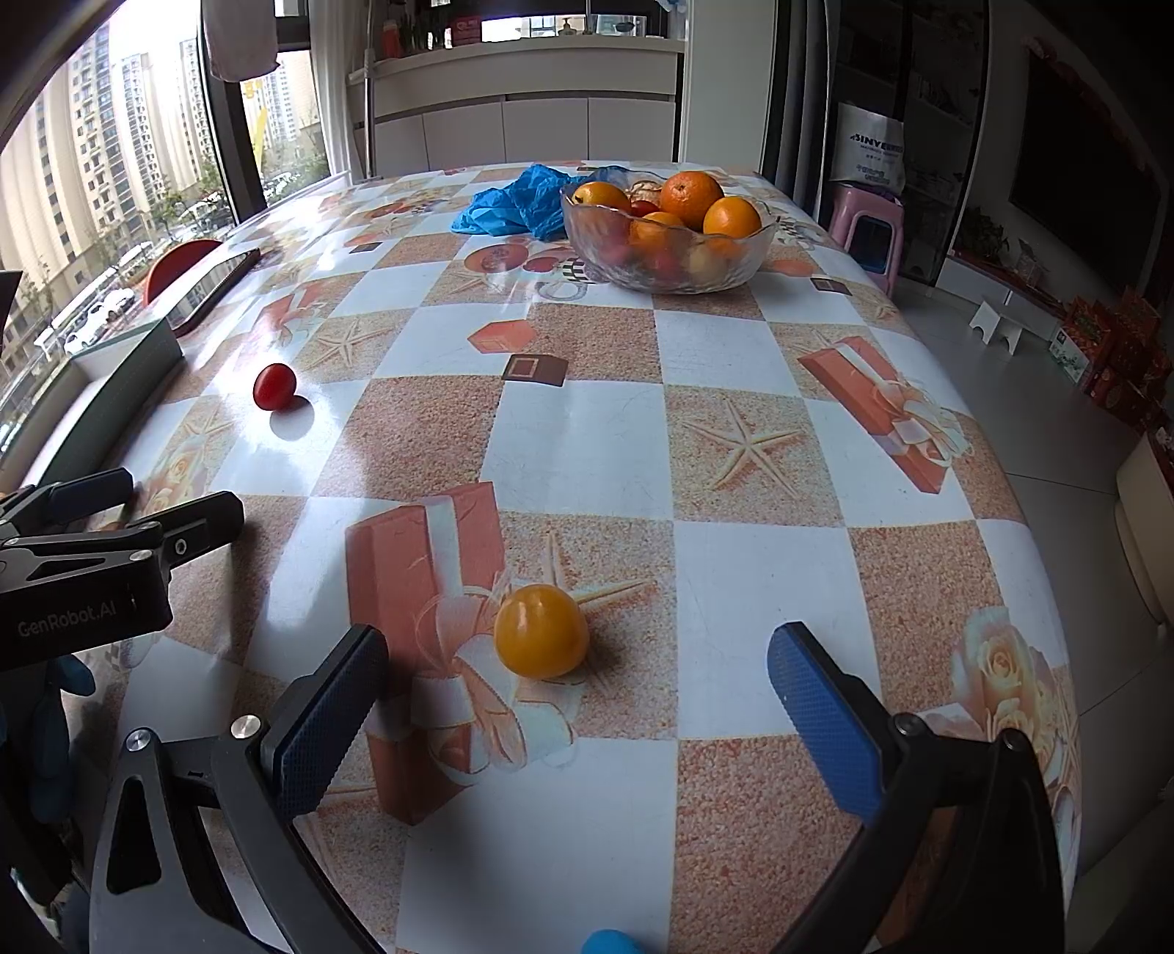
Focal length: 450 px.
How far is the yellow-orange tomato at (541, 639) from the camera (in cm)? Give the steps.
Physical size ≈ 2.2 cm
Edge pixels: (541, 583), (541, 678)
Apparent size = 678 - 583 = 95 px
Depth = focal length × physical size / apparent size = 450 × 2.2 / 95 = 10.4 cm
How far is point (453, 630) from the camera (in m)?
0.117
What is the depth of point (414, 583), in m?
0.126
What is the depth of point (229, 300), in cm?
27.9
